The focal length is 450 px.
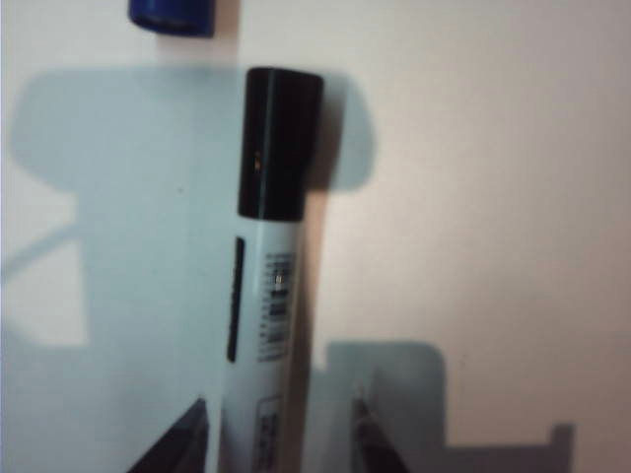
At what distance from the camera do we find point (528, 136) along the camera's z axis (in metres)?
0.11

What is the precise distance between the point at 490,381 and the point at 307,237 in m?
0.06

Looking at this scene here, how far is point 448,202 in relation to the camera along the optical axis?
108 millimetres

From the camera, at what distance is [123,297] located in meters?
0.11

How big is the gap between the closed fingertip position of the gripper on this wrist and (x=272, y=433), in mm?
11

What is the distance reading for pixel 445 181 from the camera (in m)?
0.11

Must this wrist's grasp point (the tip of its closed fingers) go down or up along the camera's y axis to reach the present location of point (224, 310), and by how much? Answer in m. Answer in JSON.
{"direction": "up", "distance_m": 0.020}

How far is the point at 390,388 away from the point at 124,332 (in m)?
0.07

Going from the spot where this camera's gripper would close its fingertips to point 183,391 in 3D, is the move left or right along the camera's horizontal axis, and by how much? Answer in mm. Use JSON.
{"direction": "left", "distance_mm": 26}

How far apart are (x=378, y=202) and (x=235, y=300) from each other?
41mm

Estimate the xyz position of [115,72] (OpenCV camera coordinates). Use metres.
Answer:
(-0.047, -0.038, 0.102)

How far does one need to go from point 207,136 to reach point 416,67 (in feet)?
0.17

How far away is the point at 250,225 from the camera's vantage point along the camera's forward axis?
96 millimetres

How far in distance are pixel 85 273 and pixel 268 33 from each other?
71 millimetres

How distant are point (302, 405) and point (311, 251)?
0.04 m

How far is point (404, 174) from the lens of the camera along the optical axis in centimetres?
10.7

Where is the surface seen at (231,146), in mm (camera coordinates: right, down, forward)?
(-22, -21, 105)

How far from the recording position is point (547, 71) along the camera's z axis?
104 mm

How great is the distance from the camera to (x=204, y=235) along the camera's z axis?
108 mm

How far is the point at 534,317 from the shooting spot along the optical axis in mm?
113

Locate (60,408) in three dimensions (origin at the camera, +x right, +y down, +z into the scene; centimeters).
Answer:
(-6.7, 4.3, 11.3)

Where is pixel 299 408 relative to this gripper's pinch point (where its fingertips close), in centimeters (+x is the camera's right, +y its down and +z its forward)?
(0.3, 0.6, 2.0)
